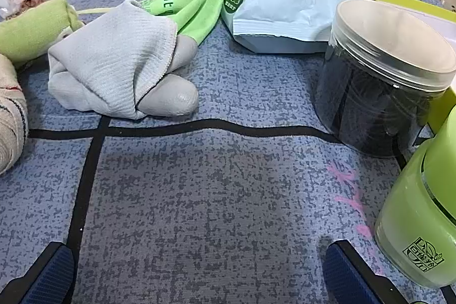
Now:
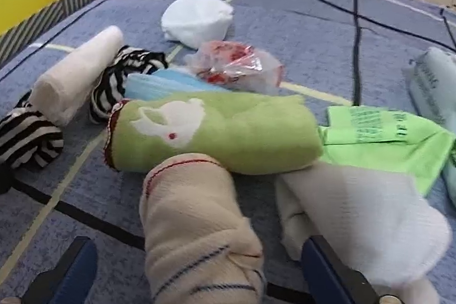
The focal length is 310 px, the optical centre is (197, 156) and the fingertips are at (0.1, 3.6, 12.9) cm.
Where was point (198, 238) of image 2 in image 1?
out of view
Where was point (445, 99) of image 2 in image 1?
out of view
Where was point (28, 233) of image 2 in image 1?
out of view
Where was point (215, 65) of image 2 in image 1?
[15, 6]
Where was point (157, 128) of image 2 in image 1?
out of view
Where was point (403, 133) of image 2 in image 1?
[169, 2]
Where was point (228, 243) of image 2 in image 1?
out of view
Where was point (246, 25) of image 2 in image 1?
out of view
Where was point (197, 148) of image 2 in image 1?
out of view
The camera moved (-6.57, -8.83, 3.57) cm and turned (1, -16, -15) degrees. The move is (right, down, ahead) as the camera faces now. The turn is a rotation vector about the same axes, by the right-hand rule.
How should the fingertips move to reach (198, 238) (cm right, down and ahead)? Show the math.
In image 1: out of view, so can't triangulate
Estimated depth ≈ 11.1 cm
Right of the camera = (x − centre x) × depth ÷ focal length = (198 − 197) × 11.1 ÷ 310 = 0.0 cm
Down from the camera = (y − centre y) × depth ÷ focal length = (238 − 156) × 11.1 ÷ 310 = 2.9 cm
From the fingertips = (right, down, depth) − fingertips = (0.0, 2.9, 11.1) − (0.1, 3.6, 12.9) = (-0.1, -0.7, -1.8) cm
Would closing now pinch that exact spot? maybe
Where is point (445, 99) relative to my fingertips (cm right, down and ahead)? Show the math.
In image 1: out of view, so can't triangulate
Estimated depth ≈ 16.7 cm
Right of the camera ≈ 17.9 cm
Down from the camera ≈ -4.1 cm
From the fingertips = (right, down, depth) − fingertips = (17.9, -4.1, 16.7) − (0.1, 3.6, 12.9) = (17.8, -7.7, 3.8) cm
Would closing now pinch that exact spot? no
